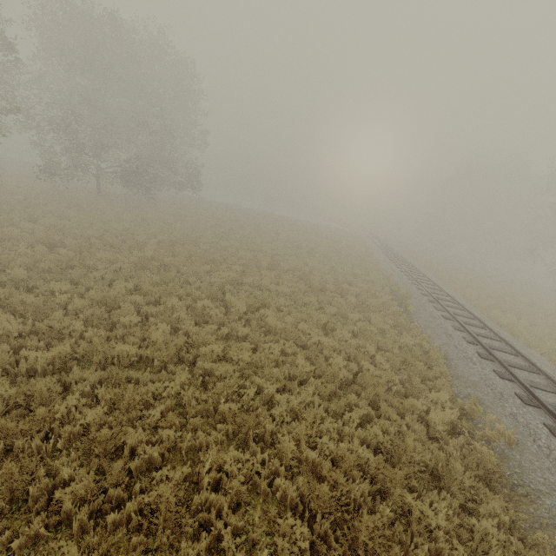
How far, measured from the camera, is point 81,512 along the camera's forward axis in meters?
3.72

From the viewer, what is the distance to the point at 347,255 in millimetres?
26188

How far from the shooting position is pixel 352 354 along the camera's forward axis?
9039 millimetres

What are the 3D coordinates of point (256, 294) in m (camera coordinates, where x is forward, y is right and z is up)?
(12.40, -0.95, -0.76)

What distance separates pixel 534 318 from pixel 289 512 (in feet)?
70.5

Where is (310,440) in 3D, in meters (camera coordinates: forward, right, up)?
(5.72, 0.67, -3.35)

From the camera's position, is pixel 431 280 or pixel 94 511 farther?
pixel 431 280

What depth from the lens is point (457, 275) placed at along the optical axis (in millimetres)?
29672

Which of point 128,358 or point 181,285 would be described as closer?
point 128,358

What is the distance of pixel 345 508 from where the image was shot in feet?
14.9

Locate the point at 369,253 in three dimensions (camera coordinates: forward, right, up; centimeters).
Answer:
(2953, 974, 263)

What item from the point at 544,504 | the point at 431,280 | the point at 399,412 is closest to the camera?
the point at 544,504

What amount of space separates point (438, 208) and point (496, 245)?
1067 centimetres

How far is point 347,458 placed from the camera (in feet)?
17.3

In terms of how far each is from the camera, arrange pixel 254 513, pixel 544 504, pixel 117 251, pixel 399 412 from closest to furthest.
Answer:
1. pixel 254 513
2. pixel 544 504
3. pixel 399 412
4. pixel 117 251

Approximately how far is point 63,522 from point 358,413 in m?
5.60

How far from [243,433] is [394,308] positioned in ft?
35.1

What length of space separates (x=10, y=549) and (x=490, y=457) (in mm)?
8329

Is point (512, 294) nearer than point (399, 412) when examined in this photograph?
No

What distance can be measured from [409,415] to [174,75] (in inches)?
1334
